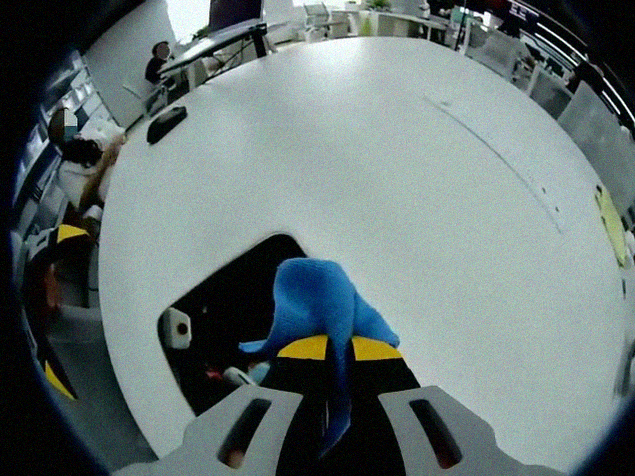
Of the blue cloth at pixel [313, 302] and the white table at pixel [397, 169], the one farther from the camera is the white table.
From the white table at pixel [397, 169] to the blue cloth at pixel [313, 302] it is 14.8 centimetres.
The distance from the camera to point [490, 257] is 14.7 centimetres.
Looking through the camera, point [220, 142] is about 22.6 centimetres away.
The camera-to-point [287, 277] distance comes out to 12.4 centimetres.
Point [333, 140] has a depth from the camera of 20.8 centimetres.
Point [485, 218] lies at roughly 16.2 centimetres from the camera.
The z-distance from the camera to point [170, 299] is 14.5 centimetres.
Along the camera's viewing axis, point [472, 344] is 12.1 centimetres out.
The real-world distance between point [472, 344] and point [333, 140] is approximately 23.5 centimetres.
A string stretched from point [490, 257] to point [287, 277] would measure 17.1 centimetres.
